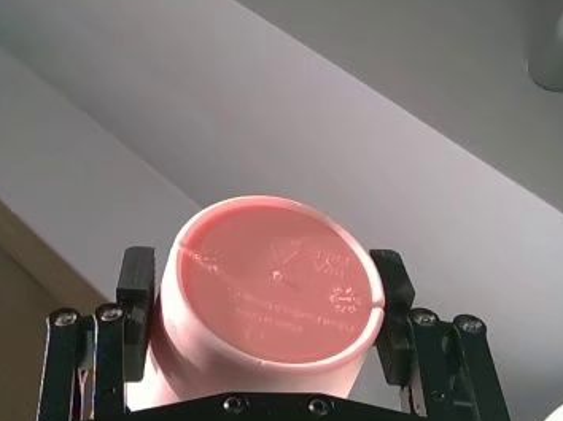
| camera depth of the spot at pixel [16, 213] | 112.2 cm |
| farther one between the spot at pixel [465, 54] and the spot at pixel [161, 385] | the spot at pixel [465, 54] |
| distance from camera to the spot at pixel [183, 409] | 11.8 cm |
